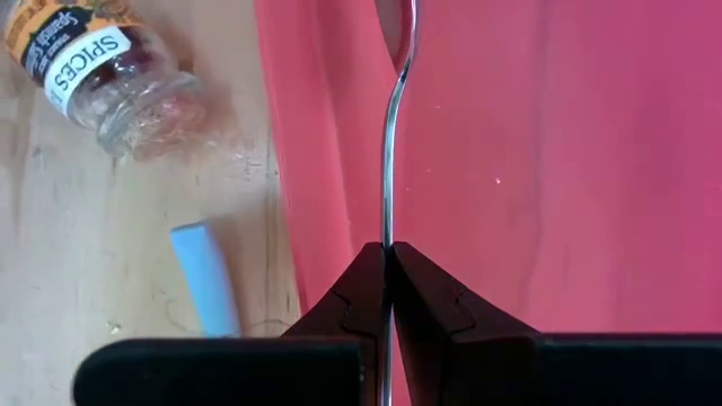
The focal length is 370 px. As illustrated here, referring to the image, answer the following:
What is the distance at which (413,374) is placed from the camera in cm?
8.8

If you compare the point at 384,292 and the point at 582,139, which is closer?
the point at 384,292

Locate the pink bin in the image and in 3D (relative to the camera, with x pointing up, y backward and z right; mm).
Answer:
(564, 169), at (13, -150, 85)

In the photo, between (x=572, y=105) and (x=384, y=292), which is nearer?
(x=384, y=292)

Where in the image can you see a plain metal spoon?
(387, 193)

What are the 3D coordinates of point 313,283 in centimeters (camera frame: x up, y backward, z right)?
(-3.5, -15.4, -1.9)

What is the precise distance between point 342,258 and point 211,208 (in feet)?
0.192

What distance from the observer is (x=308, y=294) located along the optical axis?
154mm

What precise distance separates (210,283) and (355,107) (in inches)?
3.53

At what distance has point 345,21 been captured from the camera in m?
0.146

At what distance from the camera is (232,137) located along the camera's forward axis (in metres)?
0.150

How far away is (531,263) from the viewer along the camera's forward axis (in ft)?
0.504

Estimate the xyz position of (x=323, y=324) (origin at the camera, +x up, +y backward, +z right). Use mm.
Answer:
(-21, -62, -6)

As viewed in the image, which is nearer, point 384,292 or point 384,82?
point 384,292

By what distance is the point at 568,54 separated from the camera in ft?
0.481

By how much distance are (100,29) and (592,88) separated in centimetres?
17.7

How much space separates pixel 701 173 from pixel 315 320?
17.3cm

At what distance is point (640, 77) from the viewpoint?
14.6cm

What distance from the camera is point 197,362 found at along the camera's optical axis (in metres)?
0.036
